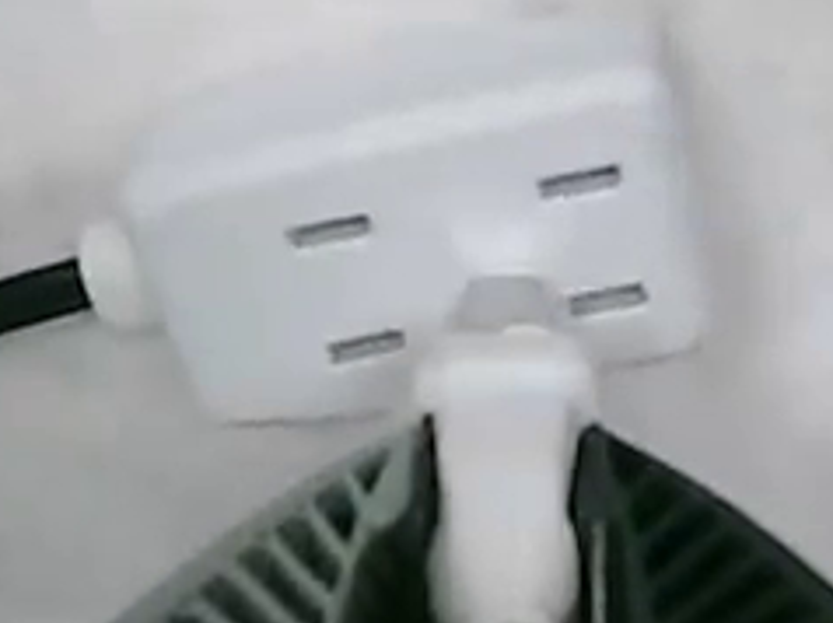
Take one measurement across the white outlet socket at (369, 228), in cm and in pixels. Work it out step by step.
Physical size ≈ 5.0 cm
Opposite edges: (139, 273), (685, 168)
Apparent size = √((685 − 139)² + (273 − 168)²) = 556 px
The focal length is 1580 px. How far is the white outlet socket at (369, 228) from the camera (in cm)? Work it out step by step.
Depth = focal length × physical size ÷ apparent size = 1580 × 5.0 ÷ 556 = 14.2 cm
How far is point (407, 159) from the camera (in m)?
0.139
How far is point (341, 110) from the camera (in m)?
0.141
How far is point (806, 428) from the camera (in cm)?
17.1
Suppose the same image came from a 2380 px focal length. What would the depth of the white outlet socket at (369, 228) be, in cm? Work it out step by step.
Depth = focal length × physical size ÷ apparent size = 2380 × 5.0 ÷ 556 = 21.4 cm
